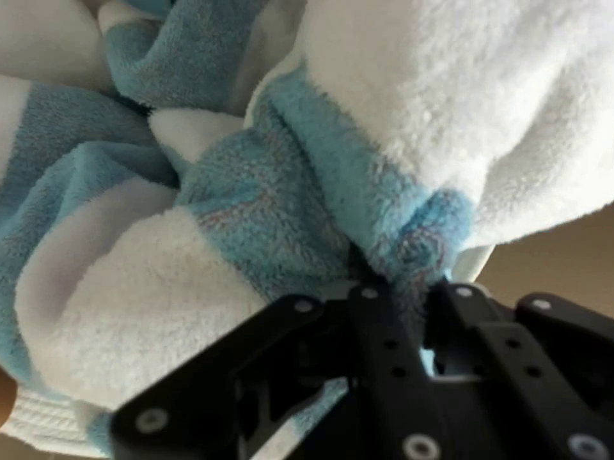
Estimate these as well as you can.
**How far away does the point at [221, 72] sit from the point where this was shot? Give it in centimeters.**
21.2

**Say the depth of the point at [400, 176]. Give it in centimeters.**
12.2

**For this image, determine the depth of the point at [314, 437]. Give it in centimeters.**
8.3

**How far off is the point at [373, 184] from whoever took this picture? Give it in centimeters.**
12.4

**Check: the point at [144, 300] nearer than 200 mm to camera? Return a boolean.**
true

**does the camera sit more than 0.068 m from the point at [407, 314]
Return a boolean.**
true

